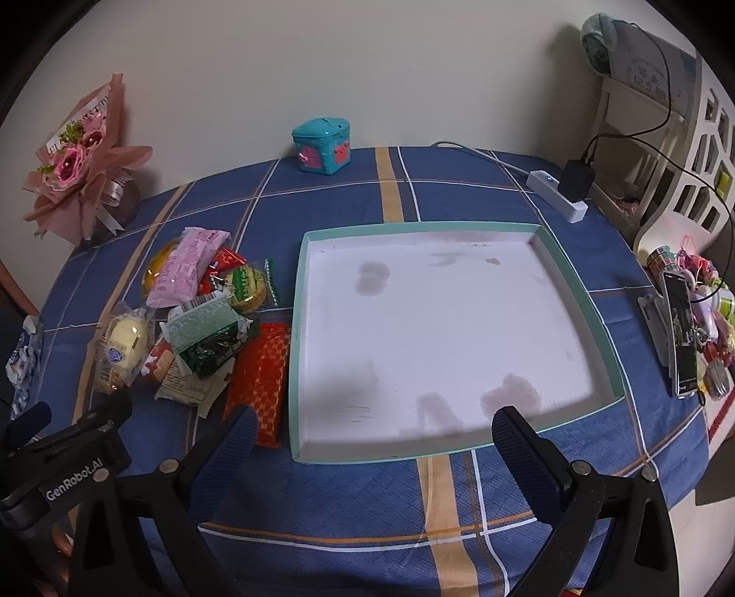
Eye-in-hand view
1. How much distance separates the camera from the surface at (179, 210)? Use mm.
405 millimeters
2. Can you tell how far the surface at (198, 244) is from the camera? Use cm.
23.0 centimeters
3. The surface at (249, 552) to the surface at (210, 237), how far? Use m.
0.288 meters
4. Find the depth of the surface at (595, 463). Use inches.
6.7 inches
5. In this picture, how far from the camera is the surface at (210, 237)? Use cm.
24.2 centimeters
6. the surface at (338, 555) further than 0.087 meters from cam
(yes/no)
yes
